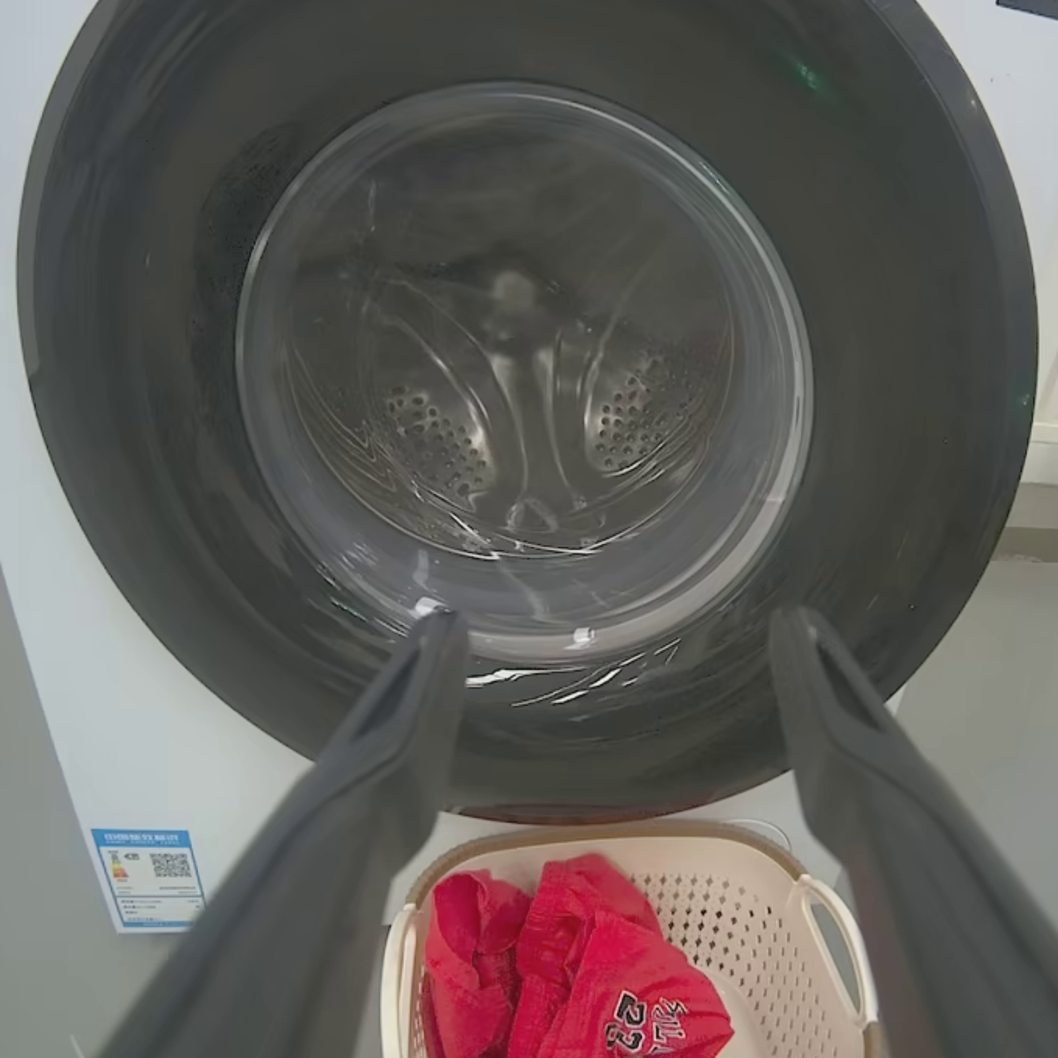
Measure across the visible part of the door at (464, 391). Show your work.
Physical size: about 46.9 cm
Endpoints: (31, 391), (1033, 391)
Size in pixels = 1033 - 31 = 1002 px
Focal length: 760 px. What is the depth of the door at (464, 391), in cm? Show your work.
Depth = focal length * physical size / size in pixels = 760 * 46.9 / 1002 = 35.6 cm
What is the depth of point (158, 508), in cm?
39.4
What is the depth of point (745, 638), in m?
0.457
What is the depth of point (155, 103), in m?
0.315
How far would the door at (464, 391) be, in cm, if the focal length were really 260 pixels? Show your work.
Depth = focal length * physical size / size in pixels = 260 * 46.9 / 1002 = 12.2 cm
